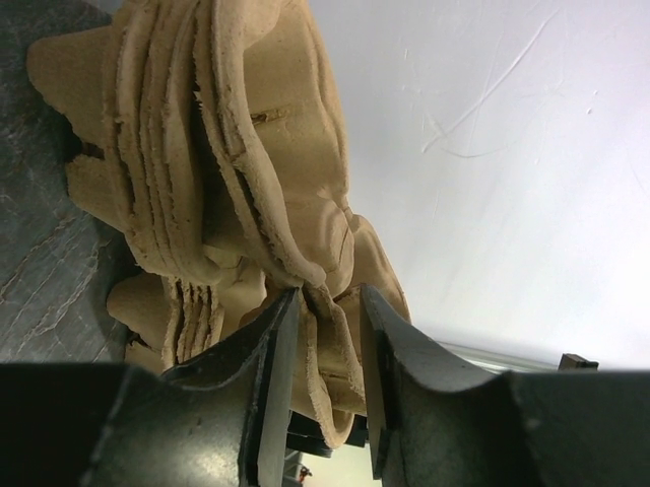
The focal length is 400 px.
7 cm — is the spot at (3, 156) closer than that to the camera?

nope

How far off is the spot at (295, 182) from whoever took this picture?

16 cm

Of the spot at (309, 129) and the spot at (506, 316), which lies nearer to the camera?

the spot at (309, 129)

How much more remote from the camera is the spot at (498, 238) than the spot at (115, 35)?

51 cm

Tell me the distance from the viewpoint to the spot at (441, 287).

70 cm

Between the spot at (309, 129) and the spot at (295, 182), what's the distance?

2 cm

